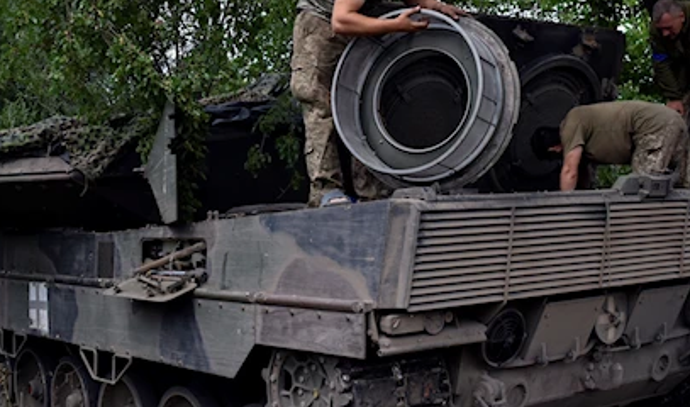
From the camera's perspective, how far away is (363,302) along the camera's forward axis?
176 inches

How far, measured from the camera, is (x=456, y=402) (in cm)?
502

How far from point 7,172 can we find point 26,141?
0.26 meters

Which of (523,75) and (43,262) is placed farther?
(43,262)

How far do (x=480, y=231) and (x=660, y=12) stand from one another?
2.79 m

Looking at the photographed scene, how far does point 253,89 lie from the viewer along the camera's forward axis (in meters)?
7.26

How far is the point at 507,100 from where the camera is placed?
16.2ft

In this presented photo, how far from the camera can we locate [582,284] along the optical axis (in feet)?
16.9

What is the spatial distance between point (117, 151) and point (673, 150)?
3.05 metres

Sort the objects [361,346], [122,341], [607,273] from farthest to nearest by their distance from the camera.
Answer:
[122,341], [607,273], [361,346]

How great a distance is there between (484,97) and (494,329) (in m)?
1.06

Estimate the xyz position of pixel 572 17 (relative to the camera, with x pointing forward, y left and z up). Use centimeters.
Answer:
(1157, -239, 196)

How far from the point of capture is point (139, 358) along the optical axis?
629 centimetres

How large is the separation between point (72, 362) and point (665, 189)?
4.10m

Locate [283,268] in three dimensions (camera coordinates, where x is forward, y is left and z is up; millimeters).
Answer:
(4966, 277, -297)

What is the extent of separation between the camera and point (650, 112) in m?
5.84

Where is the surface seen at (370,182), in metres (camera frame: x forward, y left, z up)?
(5.59, -0.13, 0.11)

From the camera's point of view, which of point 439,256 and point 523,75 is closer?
point 439,256

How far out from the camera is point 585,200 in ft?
16.7

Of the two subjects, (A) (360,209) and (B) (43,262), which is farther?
(B) (43,262)

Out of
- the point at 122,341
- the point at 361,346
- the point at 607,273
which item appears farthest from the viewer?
the point at 122,341

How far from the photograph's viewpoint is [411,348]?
14.7 ft

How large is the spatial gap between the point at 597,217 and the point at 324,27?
1658 millimetres
